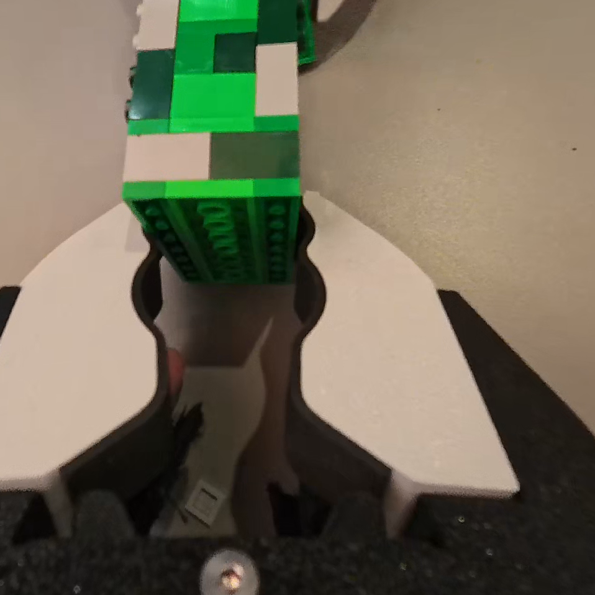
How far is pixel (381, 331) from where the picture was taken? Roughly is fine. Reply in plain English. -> From the lens, pixel (381, 331) is about 9cm away.
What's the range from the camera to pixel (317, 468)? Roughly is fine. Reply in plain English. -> In this image, the depth of pixel (317, 468) is roughly 8cm.
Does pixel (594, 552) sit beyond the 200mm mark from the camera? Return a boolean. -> False
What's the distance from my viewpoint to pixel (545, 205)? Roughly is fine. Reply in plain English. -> From the lens, pixel (545, 205) is about 15cm away.
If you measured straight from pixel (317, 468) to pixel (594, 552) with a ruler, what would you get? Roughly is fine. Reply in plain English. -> A straight line from pixel (317, 468) to pixel (594, 552) would be 3cm long.
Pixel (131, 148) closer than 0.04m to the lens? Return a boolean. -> False
